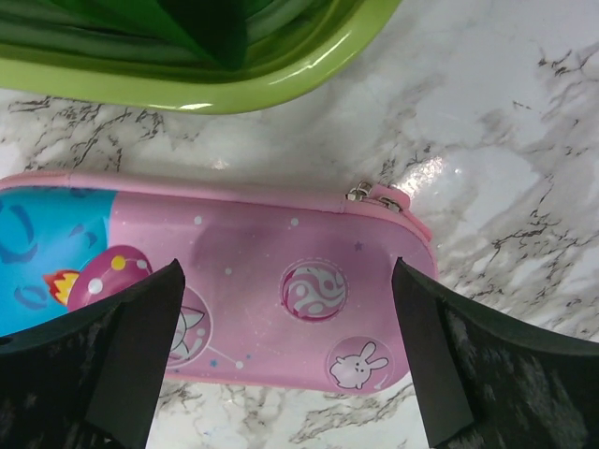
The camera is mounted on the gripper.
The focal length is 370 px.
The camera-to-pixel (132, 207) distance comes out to 158 millimetres.
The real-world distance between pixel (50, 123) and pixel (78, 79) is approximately 106 millimetres.
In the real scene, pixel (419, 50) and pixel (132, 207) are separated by 151 millimetres, point to point.
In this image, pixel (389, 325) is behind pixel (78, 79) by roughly 66 millimetres.
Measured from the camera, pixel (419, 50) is 174 millimetres away.
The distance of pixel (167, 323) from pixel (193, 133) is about 98 millimetres.
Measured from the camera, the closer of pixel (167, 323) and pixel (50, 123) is pixel (167, 323).
